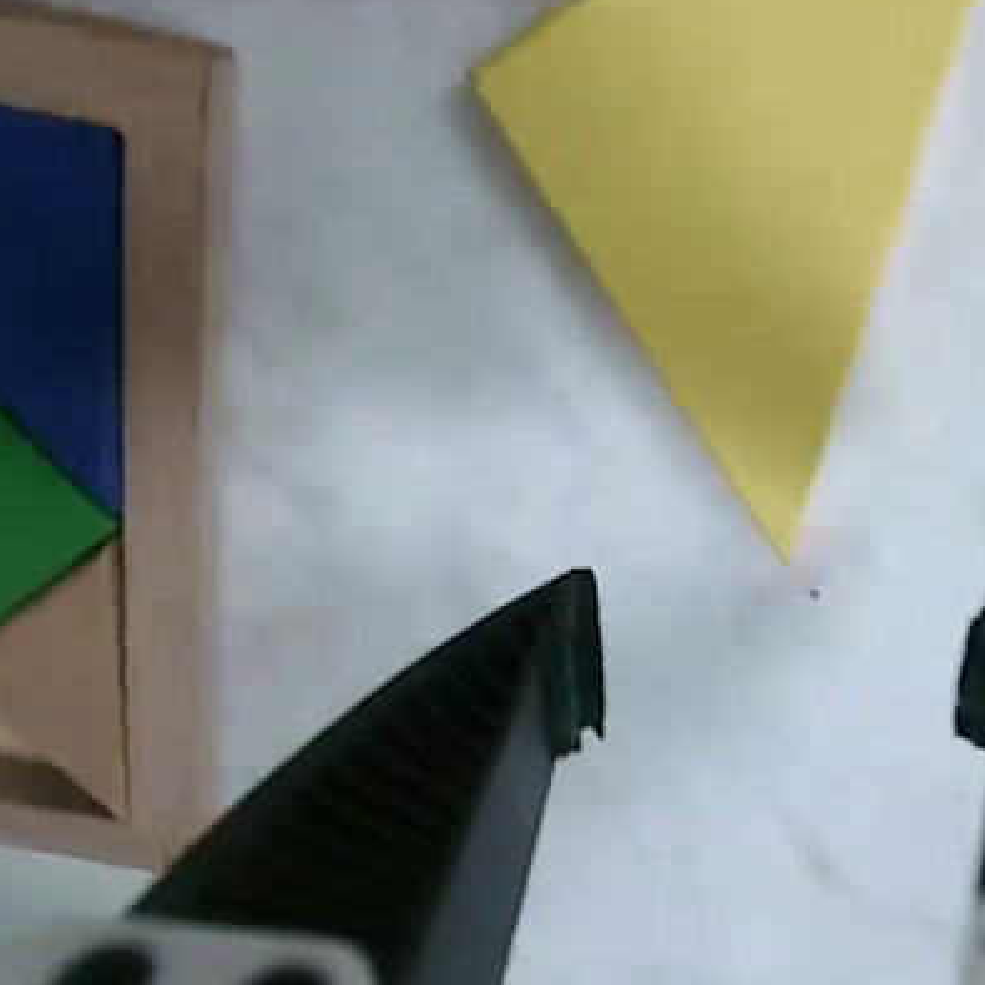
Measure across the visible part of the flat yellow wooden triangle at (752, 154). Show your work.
Physical size ≈ 5.0 cm
Opposite edges: (481, 65), (907, 206)
Size in pixels = √((907 − 481)² + (206 − 65)²) = 449 px
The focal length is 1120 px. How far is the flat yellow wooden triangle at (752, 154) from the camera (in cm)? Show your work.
Distance from the camera = focal length × physical size ÷ size in pixels = 1120 × 5.0 ÷ 449 = 12.5 cm
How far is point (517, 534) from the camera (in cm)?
15.3
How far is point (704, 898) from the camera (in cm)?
18.2
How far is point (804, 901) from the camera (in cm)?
18.1
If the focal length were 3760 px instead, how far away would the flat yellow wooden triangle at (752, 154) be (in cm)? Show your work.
Distance from the camera = focal length × physical size ÷ size in pixels = 3760 × 5.0 ÷ 449 = 41.9 cm
